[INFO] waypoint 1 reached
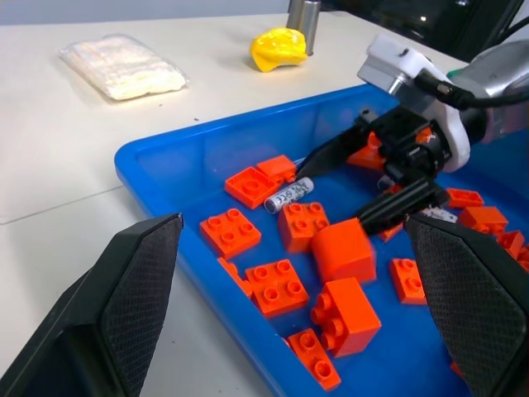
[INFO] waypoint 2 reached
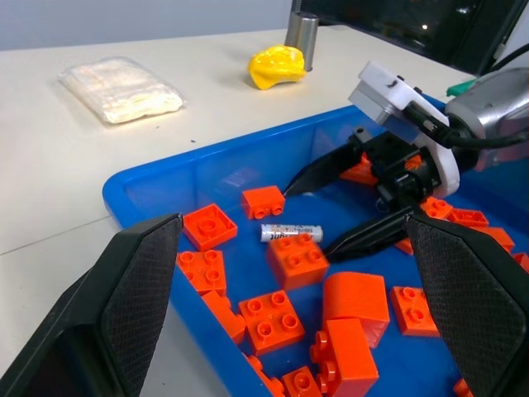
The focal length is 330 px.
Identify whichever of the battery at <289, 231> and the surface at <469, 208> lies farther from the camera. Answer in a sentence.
For the battery at <289, 231> versus the surface at <469, 208>, the deeper object is the surface at <469, 208>.
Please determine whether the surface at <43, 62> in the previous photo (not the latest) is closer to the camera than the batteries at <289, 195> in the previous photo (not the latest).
nope
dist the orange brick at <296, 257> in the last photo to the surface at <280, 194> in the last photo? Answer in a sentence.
The direct distance between the orange brick at <296, 257> in the last photo and the surface at <280, 194> in the last photo works out to 6.5 centimeters.
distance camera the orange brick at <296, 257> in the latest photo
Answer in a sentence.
The estimated depth of the orange brick at <296, 257> in the latest photo from the camera is 20.6 centimeters.
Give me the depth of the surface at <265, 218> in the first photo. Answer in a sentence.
The picture puts the surface at <265, 218> in the first photo at a depth of 24.3 centimeters.
